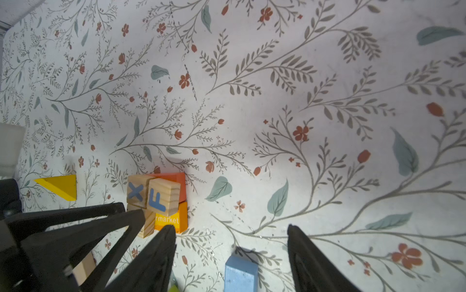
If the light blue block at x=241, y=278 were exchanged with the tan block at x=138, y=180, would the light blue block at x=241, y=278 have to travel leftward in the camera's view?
yes
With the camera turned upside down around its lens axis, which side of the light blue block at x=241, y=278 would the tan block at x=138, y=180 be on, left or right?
right
